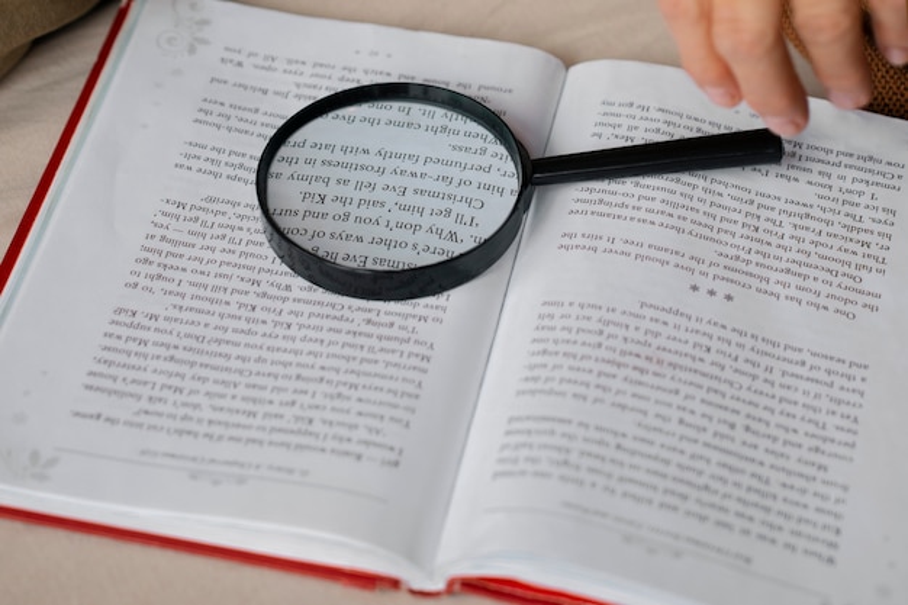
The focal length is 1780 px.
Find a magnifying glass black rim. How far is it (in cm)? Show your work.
Pixel: (415, 274)
Edge pixels: (264, 228), (528, 173)
Apparent span = √((528 - 264)² + (228 - 173)²) = 270 px
Physical span ≈ 8.9 cm
Depth = focal length × physical span / apparent span = 1780 × 8.9 / 270 = 58.7 cm
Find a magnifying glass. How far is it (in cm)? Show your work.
Pixel: (430, 187)
Edge pixels: (260, 205), (782, 148)
Apparent span = √((782 - 260)² + (205 - 148)²) = 525 px
Physical span ≈ 17.9 cm
Depth = focal length × physical span / apparent span = 1780 × 17.9 / 525 = 60.7 cm
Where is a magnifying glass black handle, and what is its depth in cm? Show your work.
Pixel: (663, 158)
Edge pixels: (533, 173), (782, 147)
Apparent span = √((782 - 533)² + (173 - 147)²) = 250 px
Physical span ≈ 8.6 cm
Depth = focal length × physical span / apparent span = 1780 × 8.6 / 250 = 61.2 cm
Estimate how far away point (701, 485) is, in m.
0.548
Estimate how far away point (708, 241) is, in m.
0.600
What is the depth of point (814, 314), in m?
0.586
